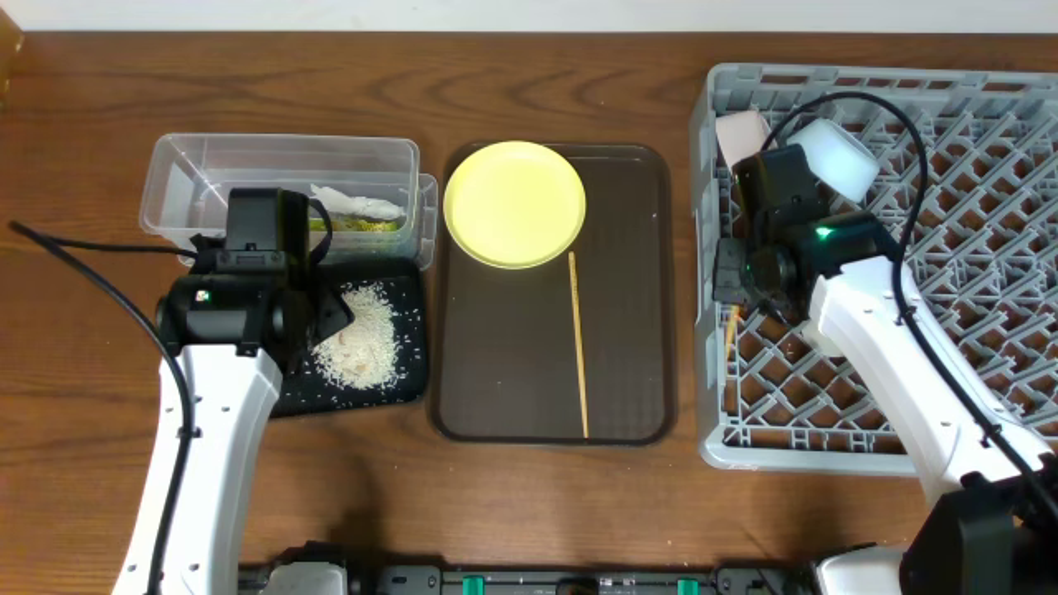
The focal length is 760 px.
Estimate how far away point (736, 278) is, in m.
0.740
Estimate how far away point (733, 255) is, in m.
0.741
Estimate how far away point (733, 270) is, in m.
0.740
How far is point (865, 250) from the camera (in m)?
0.544
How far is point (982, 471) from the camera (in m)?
0.423
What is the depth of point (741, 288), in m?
0.739
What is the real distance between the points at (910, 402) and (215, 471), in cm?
42.5
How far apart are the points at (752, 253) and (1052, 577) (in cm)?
34.3
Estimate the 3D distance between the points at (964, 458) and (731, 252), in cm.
34.4
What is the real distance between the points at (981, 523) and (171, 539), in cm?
44.2
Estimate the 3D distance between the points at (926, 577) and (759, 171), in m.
0.333
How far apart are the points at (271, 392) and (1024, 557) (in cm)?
47.7
